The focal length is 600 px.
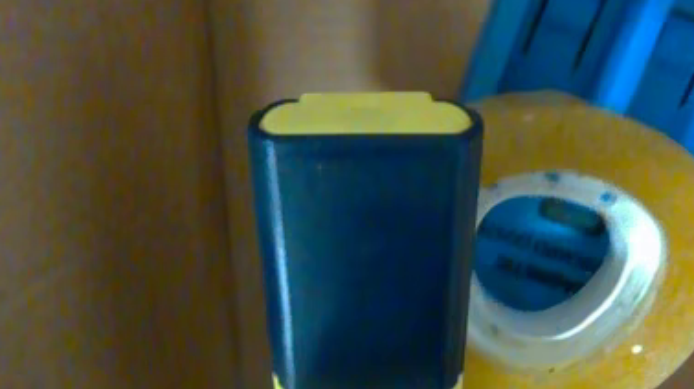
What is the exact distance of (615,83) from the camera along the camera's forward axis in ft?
0.368

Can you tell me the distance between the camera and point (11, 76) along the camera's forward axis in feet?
0.246

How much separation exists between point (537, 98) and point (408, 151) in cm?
5.0

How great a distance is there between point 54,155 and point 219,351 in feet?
0.232

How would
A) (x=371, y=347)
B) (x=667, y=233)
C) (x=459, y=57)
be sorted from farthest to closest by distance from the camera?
1. (x=459, y=57)
2. (x=667, y=233)
3. (x=371, y=347)

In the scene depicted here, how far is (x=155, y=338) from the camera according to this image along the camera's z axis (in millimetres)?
109

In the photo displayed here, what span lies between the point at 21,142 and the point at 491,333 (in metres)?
0.079

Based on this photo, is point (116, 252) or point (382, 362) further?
point (116, 252)

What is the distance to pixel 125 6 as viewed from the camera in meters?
0.101

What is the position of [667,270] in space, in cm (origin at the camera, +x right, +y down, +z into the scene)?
(5.3, 1.3, 9.5)

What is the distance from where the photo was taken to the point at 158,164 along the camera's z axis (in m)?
0.111

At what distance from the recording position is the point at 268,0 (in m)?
0.133

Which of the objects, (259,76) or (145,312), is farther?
(259,76)

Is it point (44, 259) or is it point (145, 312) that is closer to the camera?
point (44, 259)

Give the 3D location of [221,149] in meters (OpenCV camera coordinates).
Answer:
(-0.029, -0.010, 0.141)

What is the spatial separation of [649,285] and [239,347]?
97mm

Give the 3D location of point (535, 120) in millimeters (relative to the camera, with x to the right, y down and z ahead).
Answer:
(30, -12, 94)

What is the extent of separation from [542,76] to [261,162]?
75mm

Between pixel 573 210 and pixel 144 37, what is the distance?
81 mm

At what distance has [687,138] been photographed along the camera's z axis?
118mm

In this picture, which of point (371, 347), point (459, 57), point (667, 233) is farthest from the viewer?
point (459, 57)

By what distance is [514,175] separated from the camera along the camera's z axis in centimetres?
9.5

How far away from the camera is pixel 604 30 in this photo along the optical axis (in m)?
0.115
